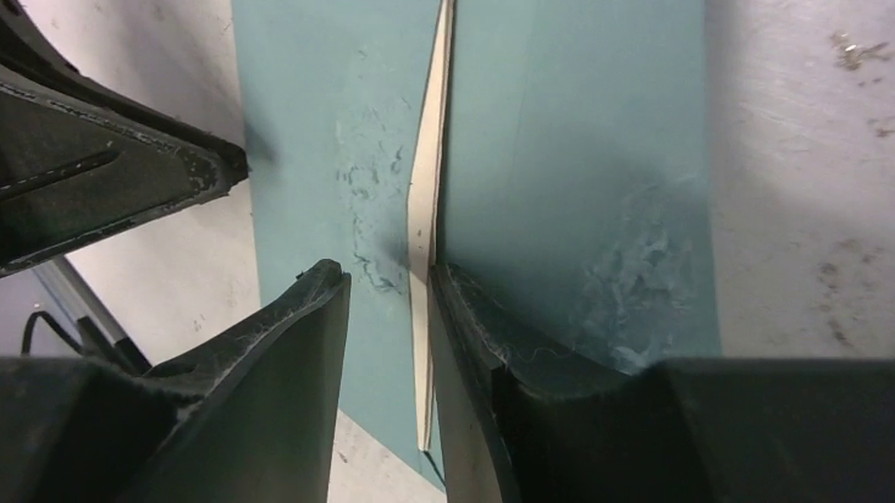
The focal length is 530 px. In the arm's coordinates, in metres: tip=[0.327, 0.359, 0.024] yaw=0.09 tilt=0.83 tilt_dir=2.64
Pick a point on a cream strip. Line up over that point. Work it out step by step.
Cream strip: at (425, 221)
Spot straight below the gripper: (412, 259)
Offset right in the image ~ 0.005 m
Offset up in the image ~ 0.014 m
Image right, in the arm's axes = (cos(yaw), sin(yaw)) = (cos(0.09), sin(0.09)) = (0.996, 0.090)
Image up, in the arm's axes = (-sin(yaw), cos(yaw)) = (-0.090, 0.996)
Move = offset right * image right + offset up * image up = 0.005 * (0.996, 0.090) + 0.014 * (-0.090, 0.996) = (0.004, 0.014) m
New position = tip + move = (0.327, 0.359) + (0.004, 0.014) = (0.331, 0.373) m
Distance to move = sqrt(0.004**2 + 0.014**2) = 0.015 m
Already lined up (within 0.02 m)? 0.015 < 0.02, so yes
